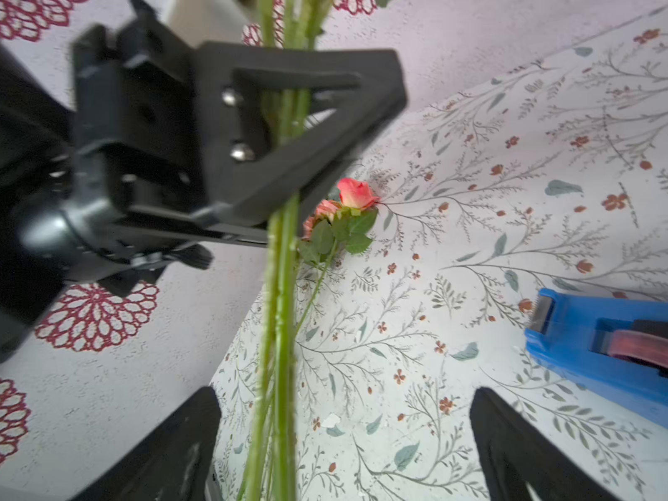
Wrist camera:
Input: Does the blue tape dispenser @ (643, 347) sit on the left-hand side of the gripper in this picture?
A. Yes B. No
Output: B
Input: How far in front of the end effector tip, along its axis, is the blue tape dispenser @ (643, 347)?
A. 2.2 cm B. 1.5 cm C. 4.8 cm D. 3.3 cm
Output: C
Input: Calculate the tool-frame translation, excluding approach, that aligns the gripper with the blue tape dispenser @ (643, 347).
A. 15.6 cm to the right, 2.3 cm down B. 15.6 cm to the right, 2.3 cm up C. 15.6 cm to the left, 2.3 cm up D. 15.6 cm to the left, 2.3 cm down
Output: A
